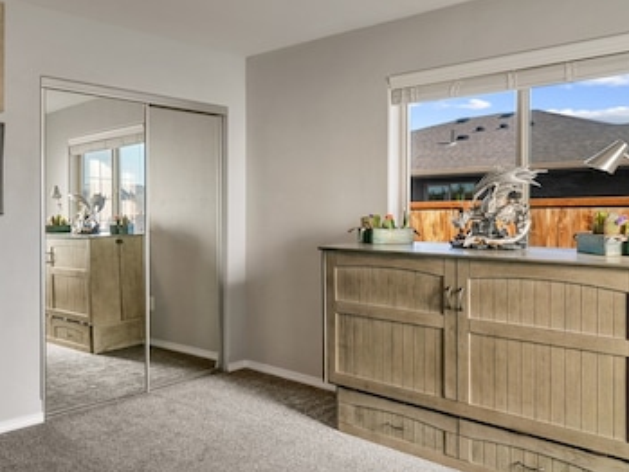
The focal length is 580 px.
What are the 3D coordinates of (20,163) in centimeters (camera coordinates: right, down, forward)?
(-166, -41, 310)

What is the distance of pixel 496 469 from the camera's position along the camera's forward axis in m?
2.72

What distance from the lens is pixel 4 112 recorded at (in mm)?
3018

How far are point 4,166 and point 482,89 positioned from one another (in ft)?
8.88

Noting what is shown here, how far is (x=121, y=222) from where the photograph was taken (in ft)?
12.2

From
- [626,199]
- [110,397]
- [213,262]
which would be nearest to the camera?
[626,199]

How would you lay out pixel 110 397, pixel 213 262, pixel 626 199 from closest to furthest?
pixel 626 199
pixel 110 397
pixel 213 262

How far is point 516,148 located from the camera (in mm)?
3327

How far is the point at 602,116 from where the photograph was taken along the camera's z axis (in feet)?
10.0

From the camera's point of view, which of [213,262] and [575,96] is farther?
[213,262]

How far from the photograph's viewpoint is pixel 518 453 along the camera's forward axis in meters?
2.67

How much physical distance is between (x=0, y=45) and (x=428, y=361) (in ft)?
9.15

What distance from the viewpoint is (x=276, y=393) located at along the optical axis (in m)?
3.89

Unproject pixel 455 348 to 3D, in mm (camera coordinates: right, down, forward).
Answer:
(643, 523, 2786)

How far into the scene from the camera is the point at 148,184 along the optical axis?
3.80 metres

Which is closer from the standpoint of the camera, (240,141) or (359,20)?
(359,20)

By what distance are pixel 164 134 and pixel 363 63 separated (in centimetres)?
142

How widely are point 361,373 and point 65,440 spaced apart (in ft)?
5.27

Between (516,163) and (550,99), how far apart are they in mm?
369

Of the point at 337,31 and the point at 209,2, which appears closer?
the point at 209,2

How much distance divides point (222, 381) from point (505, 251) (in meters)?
2.24

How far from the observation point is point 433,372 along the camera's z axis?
9.38 feet

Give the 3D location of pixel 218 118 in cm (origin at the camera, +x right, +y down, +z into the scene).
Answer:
(-74, -90, 432)
